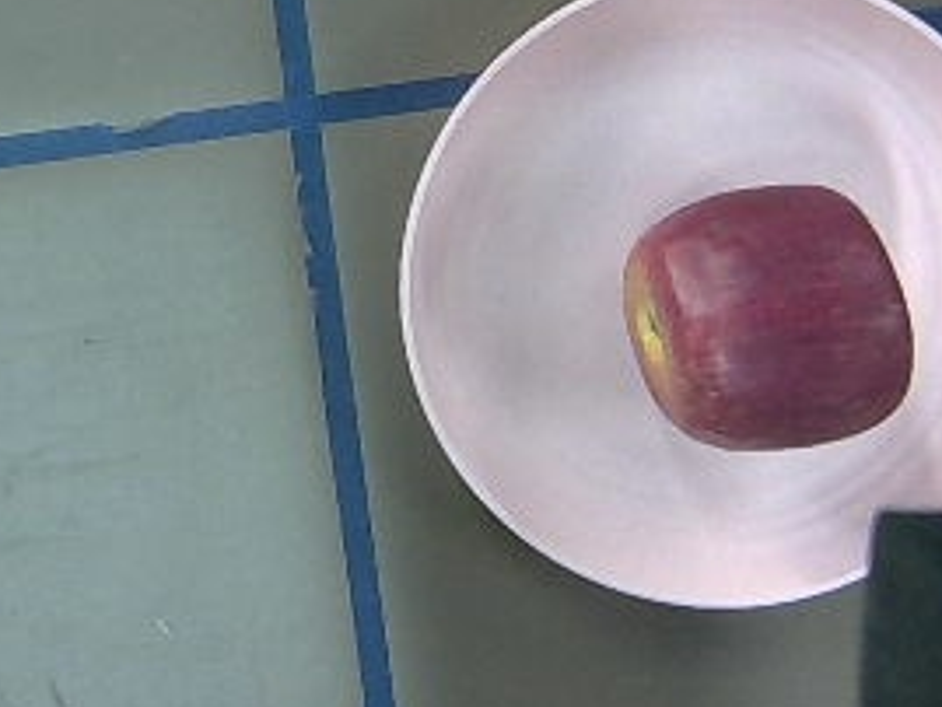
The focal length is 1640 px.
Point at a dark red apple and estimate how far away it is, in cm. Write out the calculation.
Location: (775, 320)
Endpoints: (639, 363), (898, 277)
Size in pixels = sqrt((898 - 639)**2 + (363 - 277)**2) = 273 px
Physical size ~ 7.5 cm
Distance from the camera = focal length * physical size / size in pixels = 1640 * 7.5 / 273 = 45.1 cm
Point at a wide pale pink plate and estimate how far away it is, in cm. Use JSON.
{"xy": [558, 383], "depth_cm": 51.8}
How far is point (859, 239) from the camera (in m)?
0.45
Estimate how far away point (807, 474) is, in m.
0.52
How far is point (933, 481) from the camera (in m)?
0.51
